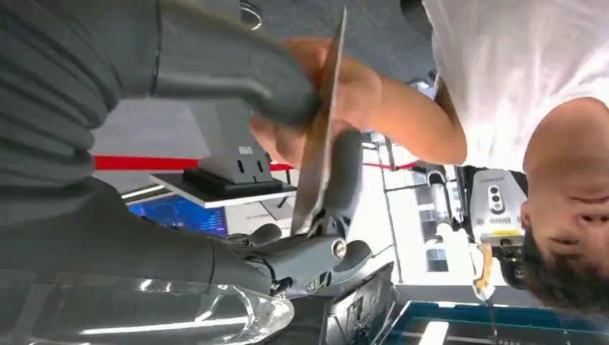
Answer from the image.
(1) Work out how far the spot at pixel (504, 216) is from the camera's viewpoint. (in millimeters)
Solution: 1469 millimeters.
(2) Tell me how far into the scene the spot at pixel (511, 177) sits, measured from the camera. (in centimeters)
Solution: 146.0 centimeters.
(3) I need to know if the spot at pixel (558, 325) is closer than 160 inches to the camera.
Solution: Yes.
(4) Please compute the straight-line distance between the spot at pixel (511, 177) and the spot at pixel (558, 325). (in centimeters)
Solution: 237.7 centimeters.
